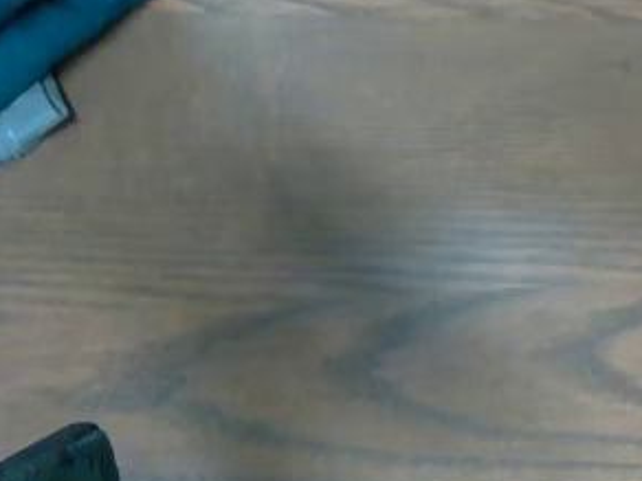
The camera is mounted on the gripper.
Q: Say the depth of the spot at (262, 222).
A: 37.0 cm.
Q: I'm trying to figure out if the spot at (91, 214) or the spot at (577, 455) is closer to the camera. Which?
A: The spot at (577, 455).
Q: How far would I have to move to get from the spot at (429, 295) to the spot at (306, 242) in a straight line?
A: 6.7 cm.
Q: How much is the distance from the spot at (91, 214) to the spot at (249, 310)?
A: 9.2 cm.
